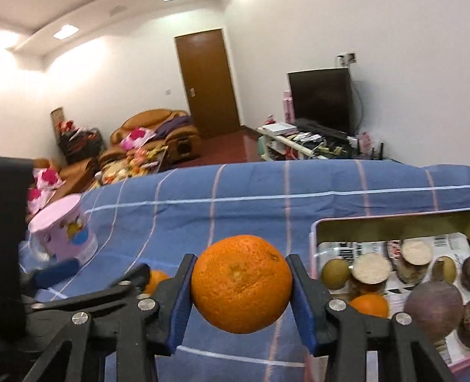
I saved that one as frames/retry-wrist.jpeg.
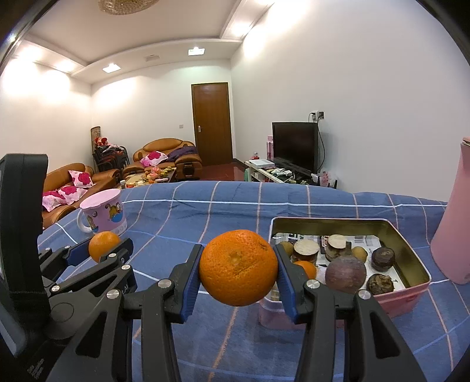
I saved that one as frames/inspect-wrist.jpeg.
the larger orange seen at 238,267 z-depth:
0.09 metres
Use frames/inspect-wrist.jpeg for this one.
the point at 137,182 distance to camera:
1.85 metres
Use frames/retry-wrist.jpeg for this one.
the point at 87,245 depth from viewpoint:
0.28 metres
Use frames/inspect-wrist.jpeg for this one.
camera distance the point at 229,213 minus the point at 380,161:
-0.59 metres
